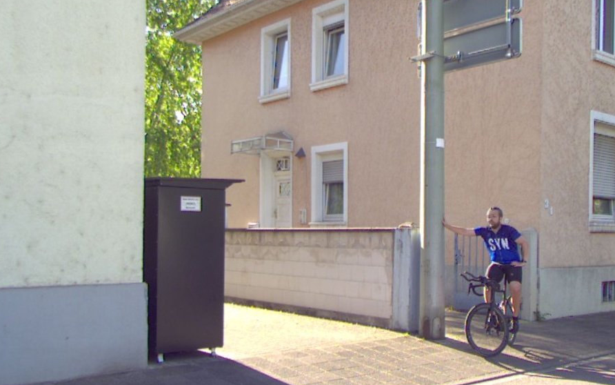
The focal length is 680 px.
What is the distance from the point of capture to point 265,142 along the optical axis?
17.0 meters

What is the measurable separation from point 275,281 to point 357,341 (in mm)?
3787

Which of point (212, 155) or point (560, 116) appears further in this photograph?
point (212, 155)

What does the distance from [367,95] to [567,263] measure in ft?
18.8

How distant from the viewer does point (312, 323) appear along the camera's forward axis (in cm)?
1022

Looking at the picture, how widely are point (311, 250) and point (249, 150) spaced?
24.9 ft

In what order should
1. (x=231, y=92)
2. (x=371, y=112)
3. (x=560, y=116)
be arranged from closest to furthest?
(x=560, y=116) → (x=371, y=112) → (x=231, y=92)

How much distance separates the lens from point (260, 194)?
61.3ft

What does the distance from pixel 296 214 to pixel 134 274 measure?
34.2ft

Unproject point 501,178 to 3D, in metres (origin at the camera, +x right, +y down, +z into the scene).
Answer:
(3.63, -0.25, 12.79)

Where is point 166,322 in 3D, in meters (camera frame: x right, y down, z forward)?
(-1.53, 1.36, 7.38)

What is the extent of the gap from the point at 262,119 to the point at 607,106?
880 cm

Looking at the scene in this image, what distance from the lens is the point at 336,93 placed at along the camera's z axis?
16.4 metres

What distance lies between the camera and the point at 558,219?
1239 cm

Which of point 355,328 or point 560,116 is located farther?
point 560,116

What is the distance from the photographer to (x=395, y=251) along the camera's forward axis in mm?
10045

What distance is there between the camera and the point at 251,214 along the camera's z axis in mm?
19024

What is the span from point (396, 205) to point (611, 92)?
4.82 m

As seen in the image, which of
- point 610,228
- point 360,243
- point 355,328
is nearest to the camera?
point 355,328

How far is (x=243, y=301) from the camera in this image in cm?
1306

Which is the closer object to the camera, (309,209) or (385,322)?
(385,322)

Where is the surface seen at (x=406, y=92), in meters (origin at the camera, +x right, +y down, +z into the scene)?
(2.10, -2.03, 14.72)

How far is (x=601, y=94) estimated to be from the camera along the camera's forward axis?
1337cm
